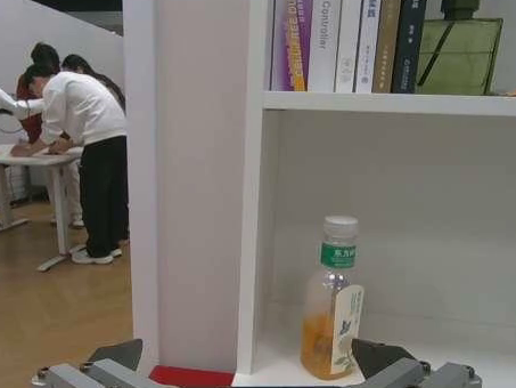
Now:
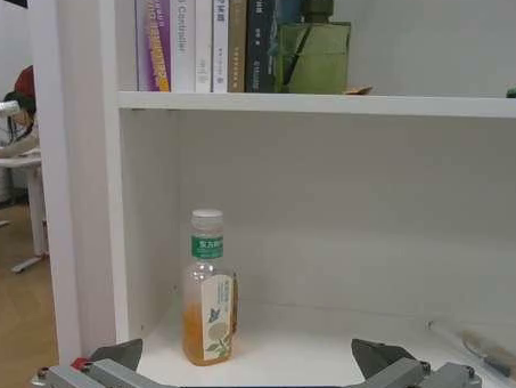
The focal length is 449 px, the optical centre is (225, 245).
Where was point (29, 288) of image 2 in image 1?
[56, 287]
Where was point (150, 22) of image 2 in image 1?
[289, 17]
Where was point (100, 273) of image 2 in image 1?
[184, 278]
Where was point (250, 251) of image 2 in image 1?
hidden
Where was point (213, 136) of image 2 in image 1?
[317, 137]
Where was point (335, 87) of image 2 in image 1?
[476, 87]
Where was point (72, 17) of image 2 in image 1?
[170, 12]
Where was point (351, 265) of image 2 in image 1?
[456, 273]
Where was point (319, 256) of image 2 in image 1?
[423, 263]
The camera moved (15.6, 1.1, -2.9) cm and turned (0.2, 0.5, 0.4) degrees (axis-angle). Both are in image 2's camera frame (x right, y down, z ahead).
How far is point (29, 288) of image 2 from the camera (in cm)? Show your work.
In image 1: (56, 287)
Lens distortion: small
Without the rotation = (56, 287) rotated by (-0.2, -0.5, -0.4) degrees = (52, 290)
Disparity in x = 52 - 29 = 23 px
Pixels from centre = 52 - 225 = -173 px
Depth = (focal length · move right - pixels from centre · move ahead) / disparity = (449 · 15.6 - (-173) · (-2.9)) / 23 = (7004.4 - 501.7) / 23 = 6502.7 / 23 = 282.7 cm
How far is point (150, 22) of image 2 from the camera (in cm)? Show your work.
In image 1: (289, 17)
Lens distortion: small
Without the rotation = (289, 17) rotated by (-0.2, -0.5, -0.4) degrees = (283, 19)
Disparity in x = 283 - 150 = 133 px
Pixels from centre = 283 - 225 = 58 px
Depth = (focal length · move right - pixels from centre · move ahead) / disparity = (449 · 15.6 - 58 · (-2.9)) / 133 = (7004.4 - (-168.2)) / 133 = 7172.6 / 133 = 53.9 cm
